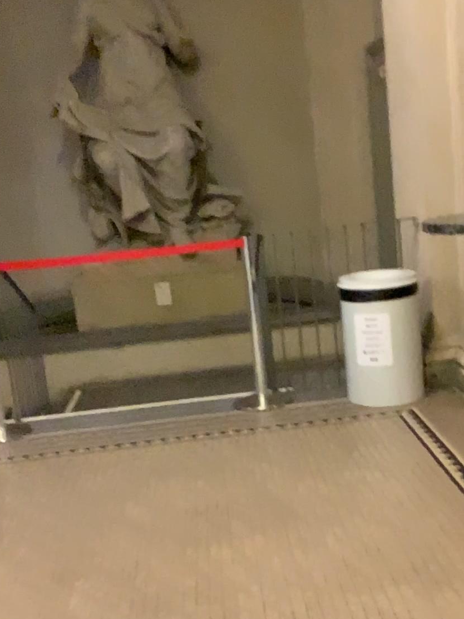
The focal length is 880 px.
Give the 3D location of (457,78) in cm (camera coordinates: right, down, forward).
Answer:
(124, -127, 478)

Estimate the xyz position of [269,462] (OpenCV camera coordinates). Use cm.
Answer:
(18, 74, 422)

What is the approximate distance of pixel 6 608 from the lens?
3.05m

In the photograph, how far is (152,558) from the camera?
3.31 meters

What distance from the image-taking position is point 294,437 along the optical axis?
4566 mm

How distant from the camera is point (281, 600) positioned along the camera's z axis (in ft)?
9.43

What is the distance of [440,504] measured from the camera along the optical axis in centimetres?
349

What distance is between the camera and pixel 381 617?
269 centimetres

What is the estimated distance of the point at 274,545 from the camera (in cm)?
330

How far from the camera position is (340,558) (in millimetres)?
3126

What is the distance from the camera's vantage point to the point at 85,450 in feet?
15.5
